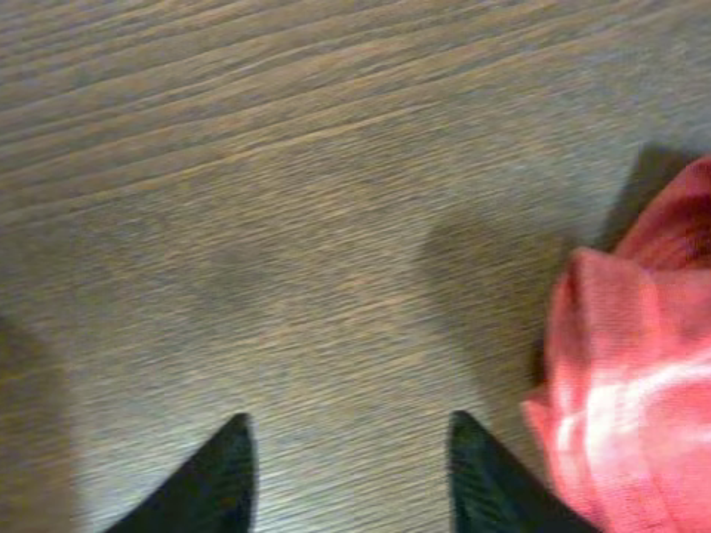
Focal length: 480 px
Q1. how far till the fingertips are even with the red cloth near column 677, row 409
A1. 2.1 cm or so.

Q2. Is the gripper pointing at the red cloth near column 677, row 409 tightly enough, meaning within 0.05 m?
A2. No

